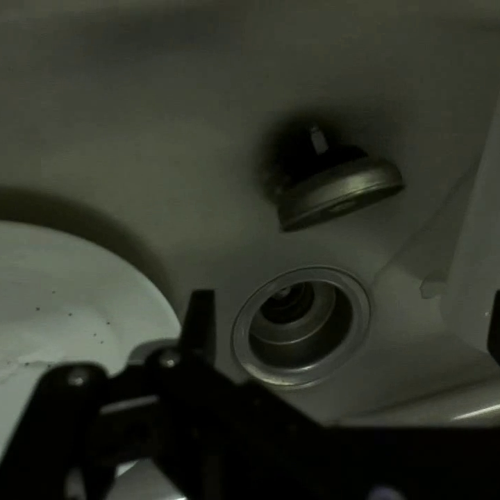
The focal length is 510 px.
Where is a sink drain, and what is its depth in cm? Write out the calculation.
Pixel: (303, 318)
Endpoints: (242, 366), (361, 286)
Size in pixels = √((361 − 242)² + (366 − 286)²) = 143 px
Real size ≈ 11.2 cm
Distance = focal length × real size ÷ size in pixels = 510 × 11.2 ÷ 143 = 39.9 cm
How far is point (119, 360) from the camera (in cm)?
34.9
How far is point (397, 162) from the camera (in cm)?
33.9
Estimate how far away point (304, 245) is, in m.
0.357
